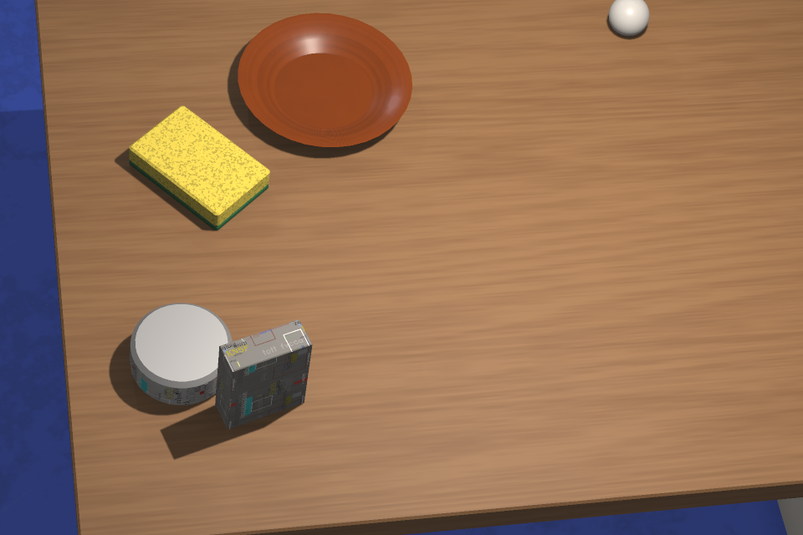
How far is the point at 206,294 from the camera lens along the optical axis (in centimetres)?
176.7

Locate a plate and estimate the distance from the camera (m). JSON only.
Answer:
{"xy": [324, 79], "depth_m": 1.917}

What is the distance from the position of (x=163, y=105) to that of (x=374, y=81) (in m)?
0.200

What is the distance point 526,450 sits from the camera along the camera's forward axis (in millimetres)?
1713

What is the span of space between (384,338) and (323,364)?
0.199 ft

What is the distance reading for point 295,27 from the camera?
1.933 meters

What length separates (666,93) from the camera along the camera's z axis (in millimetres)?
1961

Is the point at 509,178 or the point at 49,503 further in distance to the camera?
the point at 49,503

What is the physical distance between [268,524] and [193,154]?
1.198ft

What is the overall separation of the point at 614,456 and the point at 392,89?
0.422 metres

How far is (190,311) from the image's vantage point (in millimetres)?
1713

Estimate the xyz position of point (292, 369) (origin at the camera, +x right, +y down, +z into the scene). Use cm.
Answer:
(-8.9, 8.3, 165.8)

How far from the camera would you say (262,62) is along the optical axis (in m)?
1.909

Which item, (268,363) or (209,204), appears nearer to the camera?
(268,363)

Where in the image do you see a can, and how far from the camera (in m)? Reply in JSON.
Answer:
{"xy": [178, 353], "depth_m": 1.688}

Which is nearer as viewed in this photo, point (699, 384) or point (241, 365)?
point (241, 365)

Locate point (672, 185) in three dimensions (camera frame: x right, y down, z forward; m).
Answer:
(0.253, -0.076, 1.895)

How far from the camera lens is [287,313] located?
176.5cm

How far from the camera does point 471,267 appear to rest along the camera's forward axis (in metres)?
1.815
